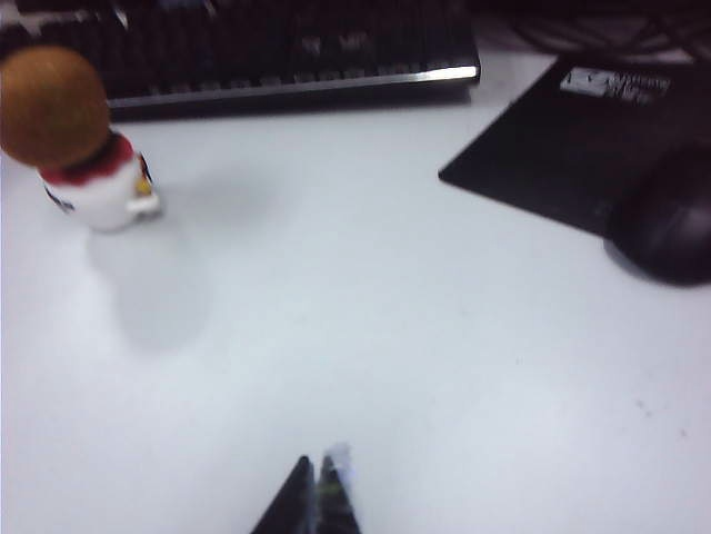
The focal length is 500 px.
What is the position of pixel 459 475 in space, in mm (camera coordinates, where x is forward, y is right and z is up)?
(195, 37, -81)

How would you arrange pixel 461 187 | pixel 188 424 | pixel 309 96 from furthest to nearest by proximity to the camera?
pixel 309 96
pixel 461 187
pixel 188 424

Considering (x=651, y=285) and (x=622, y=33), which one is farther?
(x=622, y=33)

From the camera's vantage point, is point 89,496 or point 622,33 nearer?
point 89,496

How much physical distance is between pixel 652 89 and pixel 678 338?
0.801 feet

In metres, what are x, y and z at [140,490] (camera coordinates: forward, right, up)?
(0.198, -0.086, -0.088)

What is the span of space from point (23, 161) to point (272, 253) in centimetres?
13.5

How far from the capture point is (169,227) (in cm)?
31.4

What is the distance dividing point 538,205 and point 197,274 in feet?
0.665

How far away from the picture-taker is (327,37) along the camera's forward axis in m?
0.407

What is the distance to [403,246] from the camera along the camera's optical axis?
0.945ft

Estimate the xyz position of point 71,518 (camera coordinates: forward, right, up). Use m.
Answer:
(0.192, -0.110, -0.096)

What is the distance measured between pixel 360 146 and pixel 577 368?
0.217 m

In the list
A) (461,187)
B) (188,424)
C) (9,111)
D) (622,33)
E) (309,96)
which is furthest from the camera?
(622,33)

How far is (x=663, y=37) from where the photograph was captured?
0.456m

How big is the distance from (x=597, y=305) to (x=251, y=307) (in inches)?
6.83

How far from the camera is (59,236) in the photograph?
0.314 m

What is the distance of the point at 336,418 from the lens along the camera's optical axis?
0.215 meters

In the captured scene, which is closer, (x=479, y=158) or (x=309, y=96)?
(x=479, y=158)

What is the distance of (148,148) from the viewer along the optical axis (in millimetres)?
383

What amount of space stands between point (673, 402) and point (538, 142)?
199 mm

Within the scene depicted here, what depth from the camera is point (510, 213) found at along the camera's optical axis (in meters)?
0.303

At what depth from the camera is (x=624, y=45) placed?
452 millimetres
